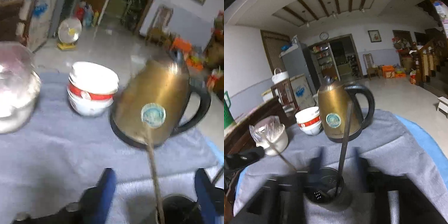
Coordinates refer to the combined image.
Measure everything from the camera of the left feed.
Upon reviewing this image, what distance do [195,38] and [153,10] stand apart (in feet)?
4.49

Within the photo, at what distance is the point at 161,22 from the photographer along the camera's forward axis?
3970 mm

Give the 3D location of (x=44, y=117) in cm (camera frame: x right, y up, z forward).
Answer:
(-16.6, -1.0, 42.3)

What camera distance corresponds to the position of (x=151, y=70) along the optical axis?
1.202ft

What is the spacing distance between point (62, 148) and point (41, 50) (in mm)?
2172

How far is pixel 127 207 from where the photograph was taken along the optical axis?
297 mm

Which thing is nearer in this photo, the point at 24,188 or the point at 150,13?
the point at 24,188

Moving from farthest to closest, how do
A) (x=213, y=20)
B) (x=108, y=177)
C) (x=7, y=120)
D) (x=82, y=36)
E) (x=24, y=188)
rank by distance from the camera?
(x=213, y=20) → (x=82, y=36) → (x=7, y=120) → (x=24, y=188) → (x=108, y=177)

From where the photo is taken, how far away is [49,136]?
38.1 centimetres

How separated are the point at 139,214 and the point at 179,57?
32.5 cm

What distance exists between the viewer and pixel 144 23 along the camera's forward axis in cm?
410.2

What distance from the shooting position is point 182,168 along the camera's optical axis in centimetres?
41.0

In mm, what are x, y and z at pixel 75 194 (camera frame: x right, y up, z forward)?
(-70, -142, 293)

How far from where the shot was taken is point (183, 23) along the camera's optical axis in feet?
13.04

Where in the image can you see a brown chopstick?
[154, 174]

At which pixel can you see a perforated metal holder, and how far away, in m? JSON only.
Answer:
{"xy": [177, 222], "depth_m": 0.217}

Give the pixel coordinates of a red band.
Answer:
(100, 97)

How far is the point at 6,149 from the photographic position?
32.0cm

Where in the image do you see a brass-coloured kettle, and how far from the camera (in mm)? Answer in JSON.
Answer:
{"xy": [157, 103], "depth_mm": 371}

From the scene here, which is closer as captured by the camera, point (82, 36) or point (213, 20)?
point (82, 36)

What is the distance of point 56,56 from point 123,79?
2.971ft
